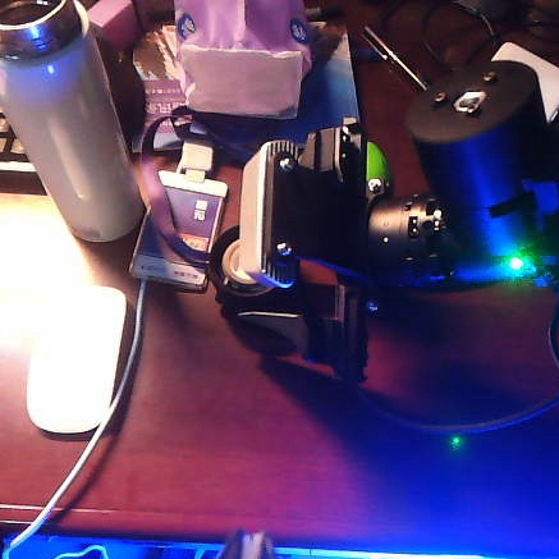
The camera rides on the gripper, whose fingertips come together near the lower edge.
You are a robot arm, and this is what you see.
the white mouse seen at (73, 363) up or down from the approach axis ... down
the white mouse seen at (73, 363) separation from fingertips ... 35.8 centimetres
